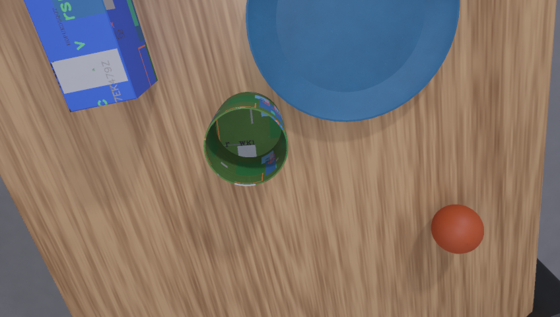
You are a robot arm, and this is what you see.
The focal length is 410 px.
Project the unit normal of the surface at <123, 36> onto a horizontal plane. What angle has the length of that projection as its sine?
90°
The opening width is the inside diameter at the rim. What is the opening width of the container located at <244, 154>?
65mm
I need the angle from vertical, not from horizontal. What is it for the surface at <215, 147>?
3°
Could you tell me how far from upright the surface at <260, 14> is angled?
67°
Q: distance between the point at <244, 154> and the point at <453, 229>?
210mm
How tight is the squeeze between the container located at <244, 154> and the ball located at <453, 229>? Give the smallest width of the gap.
172mm
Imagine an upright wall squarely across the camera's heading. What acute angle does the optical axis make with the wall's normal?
67°
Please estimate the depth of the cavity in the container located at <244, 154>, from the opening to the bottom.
53mm
